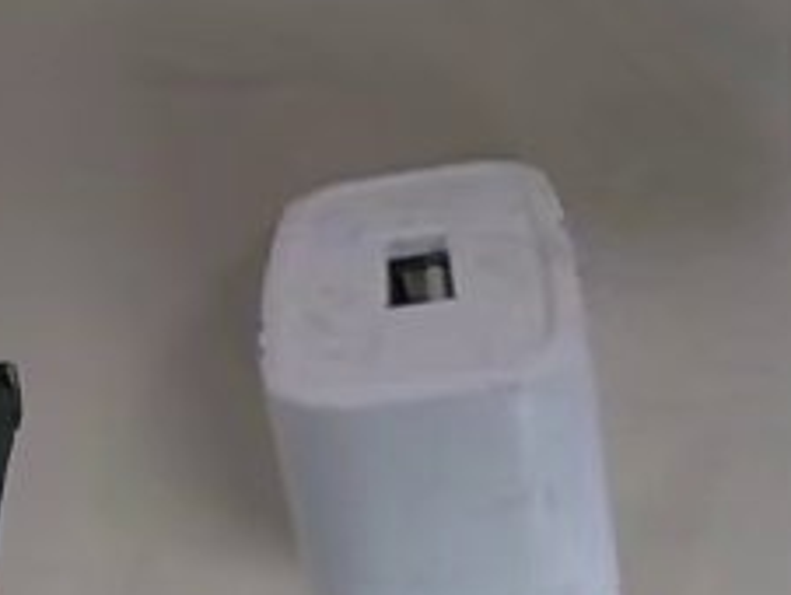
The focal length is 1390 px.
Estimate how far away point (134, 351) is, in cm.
12.3
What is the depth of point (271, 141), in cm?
11.5
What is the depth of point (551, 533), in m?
0.095
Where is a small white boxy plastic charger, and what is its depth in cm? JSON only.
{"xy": [428, 383], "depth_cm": 9.1}
